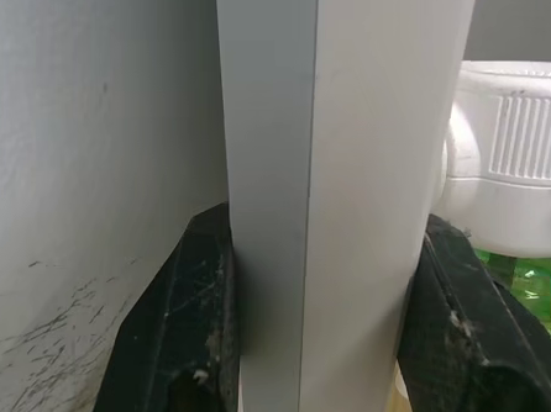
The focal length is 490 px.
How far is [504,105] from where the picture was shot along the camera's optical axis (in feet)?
0.295

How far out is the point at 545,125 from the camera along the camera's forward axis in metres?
0.090

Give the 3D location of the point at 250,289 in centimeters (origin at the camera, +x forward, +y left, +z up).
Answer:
(7.4, 0.4, -1.2)

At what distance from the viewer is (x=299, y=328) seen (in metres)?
0.073

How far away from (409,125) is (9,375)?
0.077 metres

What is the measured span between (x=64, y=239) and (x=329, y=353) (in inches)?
1.97

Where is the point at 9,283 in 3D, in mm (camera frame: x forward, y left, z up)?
(79, 43, -13)

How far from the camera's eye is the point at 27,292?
8.3 centimetres

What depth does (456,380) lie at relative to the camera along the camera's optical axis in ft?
0.203

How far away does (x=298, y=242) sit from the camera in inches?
2.59

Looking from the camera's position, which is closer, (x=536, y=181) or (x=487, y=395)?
(x=487, y=395)

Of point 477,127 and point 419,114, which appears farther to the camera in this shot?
point 477,127

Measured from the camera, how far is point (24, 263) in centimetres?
8.1

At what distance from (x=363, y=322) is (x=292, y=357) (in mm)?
13

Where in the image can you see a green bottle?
[534, 295]

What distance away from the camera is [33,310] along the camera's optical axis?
8.5 centimetres

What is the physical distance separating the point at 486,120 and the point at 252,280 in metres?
0.055
